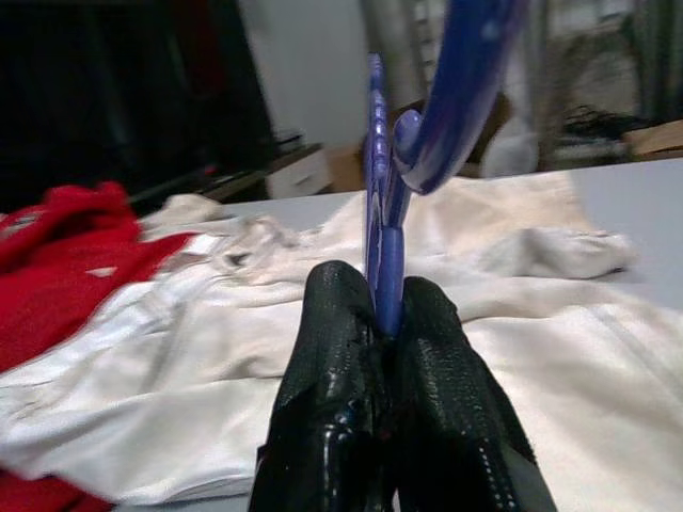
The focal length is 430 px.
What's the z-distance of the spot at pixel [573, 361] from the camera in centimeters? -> 21.2
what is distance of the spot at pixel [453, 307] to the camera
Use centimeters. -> 8.5
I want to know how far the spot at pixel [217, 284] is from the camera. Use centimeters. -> 34.5
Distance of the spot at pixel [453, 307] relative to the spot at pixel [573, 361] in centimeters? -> 16.2
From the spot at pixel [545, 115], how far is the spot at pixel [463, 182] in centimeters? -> 79.2
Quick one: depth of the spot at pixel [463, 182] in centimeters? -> 49.1
